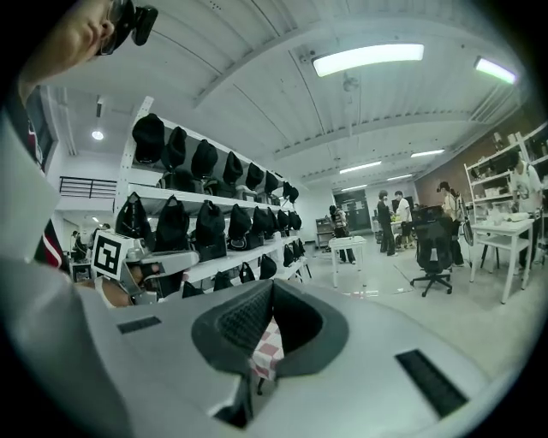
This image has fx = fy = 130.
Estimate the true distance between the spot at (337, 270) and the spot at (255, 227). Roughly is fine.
Best guess: 2.6 m.
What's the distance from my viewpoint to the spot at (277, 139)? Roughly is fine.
2.4 m or so.
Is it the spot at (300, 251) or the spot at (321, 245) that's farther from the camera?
the spot at (321, 245)
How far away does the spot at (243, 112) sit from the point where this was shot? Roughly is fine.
1.6 m.
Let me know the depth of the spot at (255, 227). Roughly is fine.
About 1.0 m.
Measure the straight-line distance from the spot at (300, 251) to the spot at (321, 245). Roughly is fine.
3.6 m
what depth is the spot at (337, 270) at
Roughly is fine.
The depth is 2.6 m.
